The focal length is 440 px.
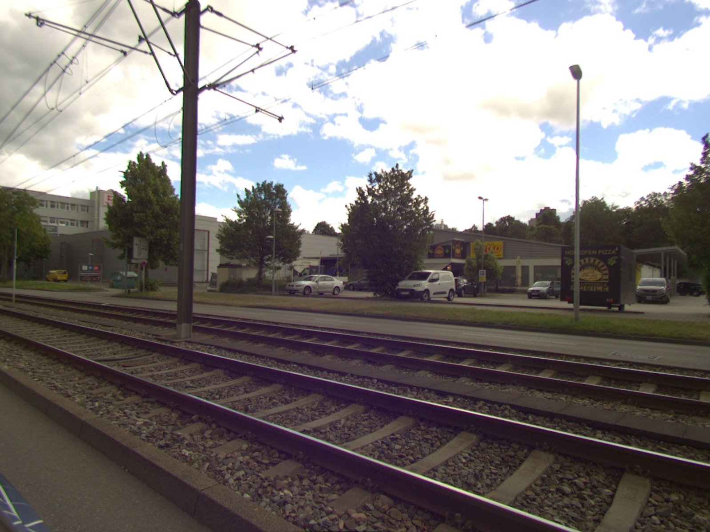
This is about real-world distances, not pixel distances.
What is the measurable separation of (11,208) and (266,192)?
55.3 metres

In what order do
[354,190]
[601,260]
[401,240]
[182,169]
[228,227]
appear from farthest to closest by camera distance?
[228,227] > [401,240] > [354,190] > [601,260] > [182,169]

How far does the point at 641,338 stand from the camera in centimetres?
1266

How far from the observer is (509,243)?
50.0m

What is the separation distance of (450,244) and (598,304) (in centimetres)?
3177

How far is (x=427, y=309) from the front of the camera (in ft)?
64.7

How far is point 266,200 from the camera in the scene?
115 ft

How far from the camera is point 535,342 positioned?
10982 mm

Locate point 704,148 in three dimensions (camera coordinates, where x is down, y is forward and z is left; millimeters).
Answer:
(-4588, 18005, -14069)

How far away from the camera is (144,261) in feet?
121

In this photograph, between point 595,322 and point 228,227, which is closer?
point 595,322

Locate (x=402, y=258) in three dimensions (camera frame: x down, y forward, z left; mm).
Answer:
(-457, 26076, -2779)

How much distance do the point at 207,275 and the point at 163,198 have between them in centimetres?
2655

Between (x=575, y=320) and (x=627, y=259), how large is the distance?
520 centimetres

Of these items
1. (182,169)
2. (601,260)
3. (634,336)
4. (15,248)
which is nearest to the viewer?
(182,169)

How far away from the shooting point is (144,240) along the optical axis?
1456 inches

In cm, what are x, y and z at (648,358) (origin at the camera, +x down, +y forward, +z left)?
(173, 855, -561)

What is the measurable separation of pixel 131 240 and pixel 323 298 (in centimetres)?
1905

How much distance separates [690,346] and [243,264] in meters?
37.5

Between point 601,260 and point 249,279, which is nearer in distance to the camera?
point 601,260

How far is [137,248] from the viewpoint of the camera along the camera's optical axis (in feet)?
120

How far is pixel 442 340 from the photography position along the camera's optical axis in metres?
10.7

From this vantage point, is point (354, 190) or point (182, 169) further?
point (354, 190)
